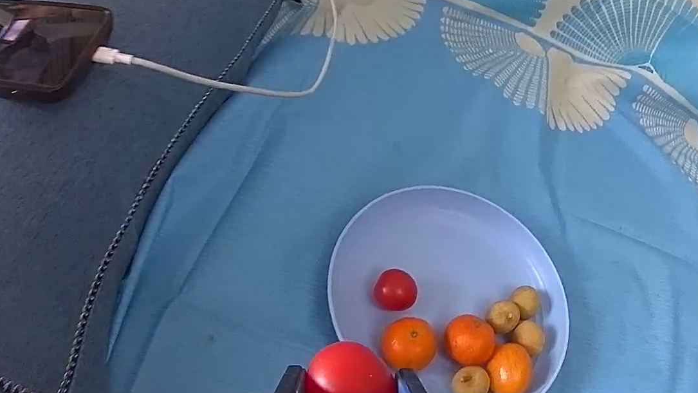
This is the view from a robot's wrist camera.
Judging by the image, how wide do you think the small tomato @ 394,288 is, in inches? That'd be about 1.2 in.
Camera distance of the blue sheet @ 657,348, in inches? The blue sheet @ 657,348 sits about 14.8 in away.
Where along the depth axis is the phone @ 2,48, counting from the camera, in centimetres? 19.7 cm or so.
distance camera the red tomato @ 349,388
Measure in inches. Around 4.9 in.
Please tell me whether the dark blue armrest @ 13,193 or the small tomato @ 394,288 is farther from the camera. Farther: the small tomato
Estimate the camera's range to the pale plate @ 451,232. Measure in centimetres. About 38.1 cm from the camera.
